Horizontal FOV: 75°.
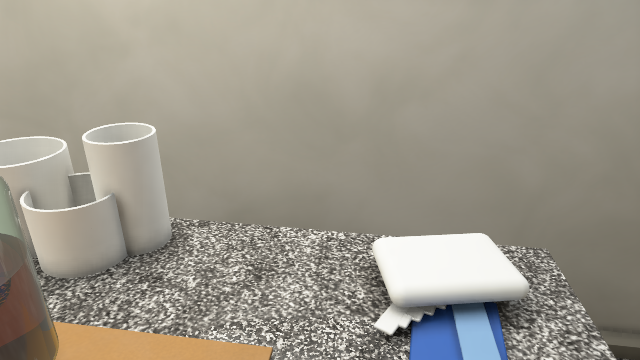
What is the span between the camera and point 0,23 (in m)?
1.389

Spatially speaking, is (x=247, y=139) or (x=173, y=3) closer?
(x=173, y=3)

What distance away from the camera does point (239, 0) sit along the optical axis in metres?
1.257

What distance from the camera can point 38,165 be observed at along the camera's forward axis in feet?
2.403

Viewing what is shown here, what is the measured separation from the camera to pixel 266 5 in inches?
49.30

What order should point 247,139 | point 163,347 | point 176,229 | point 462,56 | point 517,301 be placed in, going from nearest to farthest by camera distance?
point 163,347 → point 517,301 → point 176,229 → point 462,56 → point 247,139

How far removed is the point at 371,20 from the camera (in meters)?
1.230

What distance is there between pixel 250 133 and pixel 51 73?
2.336ft

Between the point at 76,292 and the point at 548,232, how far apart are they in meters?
1.387

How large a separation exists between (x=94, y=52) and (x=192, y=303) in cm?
108.9

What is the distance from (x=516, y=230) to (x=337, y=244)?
34.85 inches

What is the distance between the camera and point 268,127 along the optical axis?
1.410m

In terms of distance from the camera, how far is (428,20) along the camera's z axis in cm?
120.9

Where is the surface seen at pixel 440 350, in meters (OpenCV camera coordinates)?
(0.166, 0.234, 0.578)

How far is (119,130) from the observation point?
0.798 metres

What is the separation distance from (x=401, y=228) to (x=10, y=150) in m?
1.145

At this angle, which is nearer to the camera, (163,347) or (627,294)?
(163,347)

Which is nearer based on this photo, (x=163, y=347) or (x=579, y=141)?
(x=163, y=347)

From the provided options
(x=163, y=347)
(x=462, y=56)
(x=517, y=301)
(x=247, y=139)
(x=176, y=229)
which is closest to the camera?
(x=163, y=347)

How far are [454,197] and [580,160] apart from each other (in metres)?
0.393

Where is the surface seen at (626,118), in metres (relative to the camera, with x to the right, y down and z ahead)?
(0.906, -0.182, 1.244)

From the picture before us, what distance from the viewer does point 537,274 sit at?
2.458 ft

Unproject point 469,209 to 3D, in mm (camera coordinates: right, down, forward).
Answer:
(509, 100, 1432)
